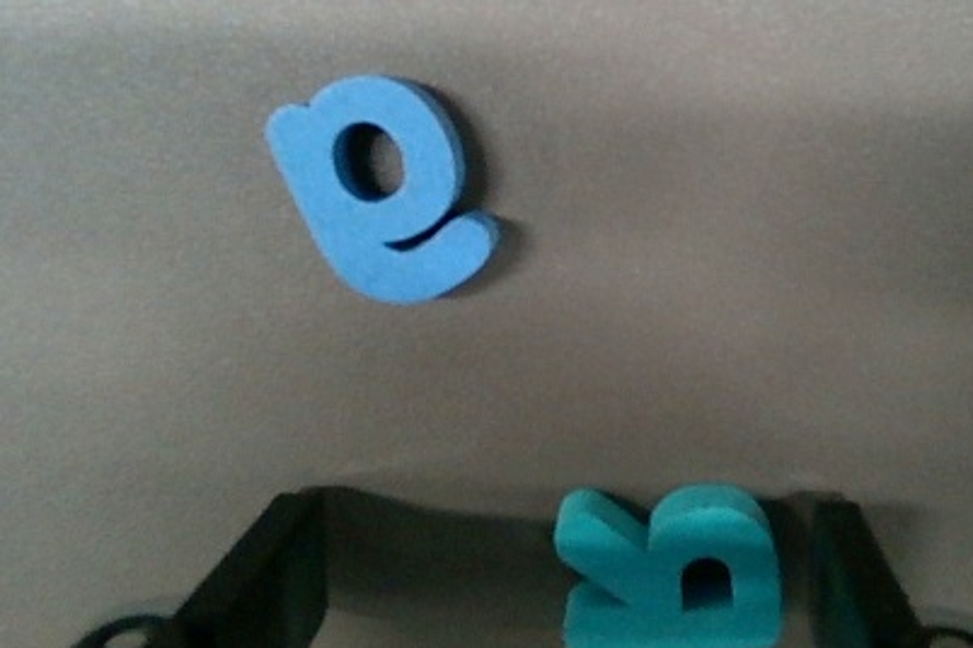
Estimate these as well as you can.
If the photo is revealed on screen with a downward wipe, which of the teal letter at pixel (676, 574) or the blue letter at pixel (383, 184) shows up first? Answer: the blue letter
A horizontal scan of the image sees the blue letter at pixel (383, 184) before the teal letter at pixel (676, 574). At which edge, left or right, does the scan finish? Answer: right
If the blue letter at pixel (383, 184) slid into the teal letter at pixel (676, 574), which way would the teal letter at pixel (676, 574) get knocked from the camera's view, right or left? Answer: right
